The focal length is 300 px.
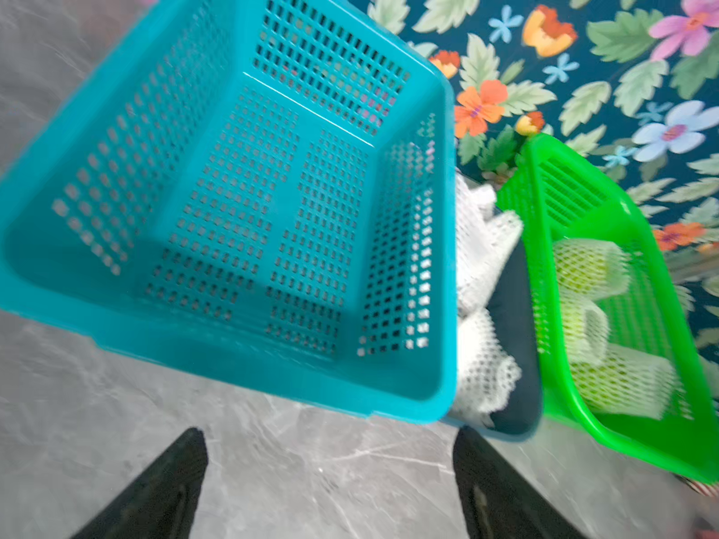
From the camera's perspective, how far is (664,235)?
610mm

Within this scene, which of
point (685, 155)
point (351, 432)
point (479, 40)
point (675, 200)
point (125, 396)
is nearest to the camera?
point (125, 396)

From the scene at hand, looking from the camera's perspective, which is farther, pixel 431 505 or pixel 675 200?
pixel 675 200

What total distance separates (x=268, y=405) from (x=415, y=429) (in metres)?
0.145

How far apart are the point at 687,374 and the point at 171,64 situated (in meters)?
0.616

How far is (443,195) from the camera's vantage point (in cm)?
26.6

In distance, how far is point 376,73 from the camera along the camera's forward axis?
1.134 ft

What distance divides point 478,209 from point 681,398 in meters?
0.332

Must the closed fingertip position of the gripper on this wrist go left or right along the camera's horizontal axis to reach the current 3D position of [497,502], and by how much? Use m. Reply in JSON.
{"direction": "right", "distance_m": 0.039}

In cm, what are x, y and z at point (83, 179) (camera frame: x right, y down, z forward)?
(-15.2, -4.6, 15.4)

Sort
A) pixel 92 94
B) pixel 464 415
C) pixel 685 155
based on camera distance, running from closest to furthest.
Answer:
pixel 92 94 → pixel 464 415 → pixel 685 155

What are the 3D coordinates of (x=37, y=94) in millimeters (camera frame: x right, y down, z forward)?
(-271, -139, 233)

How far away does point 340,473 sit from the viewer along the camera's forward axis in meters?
0.247

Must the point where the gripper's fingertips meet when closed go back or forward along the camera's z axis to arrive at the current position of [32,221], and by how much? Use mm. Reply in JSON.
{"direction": "forward", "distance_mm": 33}

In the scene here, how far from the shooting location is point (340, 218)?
33.9cm

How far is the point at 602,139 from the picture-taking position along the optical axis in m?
0.463

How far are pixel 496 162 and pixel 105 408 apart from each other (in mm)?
556

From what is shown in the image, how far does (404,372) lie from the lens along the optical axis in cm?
22.2

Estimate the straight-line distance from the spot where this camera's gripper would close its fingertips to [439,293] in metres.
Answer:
0.151

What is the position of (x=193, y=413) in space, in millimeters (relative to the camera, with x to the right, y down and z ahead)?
(-122, 99, 211)

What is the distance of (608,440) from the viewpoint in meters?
0.274

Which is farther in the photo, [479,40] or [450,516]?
[479,40]

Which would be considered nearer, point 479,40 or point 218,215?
point 218,215

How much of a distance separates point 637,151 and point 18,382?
0.722m

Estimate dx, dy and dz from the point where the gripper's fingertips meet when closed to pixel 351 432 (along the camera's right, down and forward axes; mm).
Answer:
(0, 83, 169)

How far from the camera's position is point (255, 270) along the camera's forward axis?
0.882ft

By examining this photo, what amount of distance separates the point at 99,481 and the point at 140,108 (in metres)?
0.225
